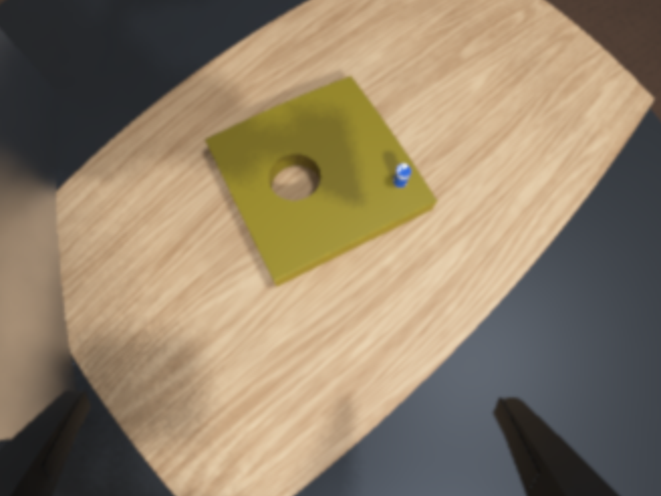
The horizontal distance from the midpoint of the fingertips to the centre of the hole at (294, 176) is 0.10 metres.
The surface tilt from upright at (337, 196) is 90°.
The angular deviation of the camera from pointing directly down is 17°.
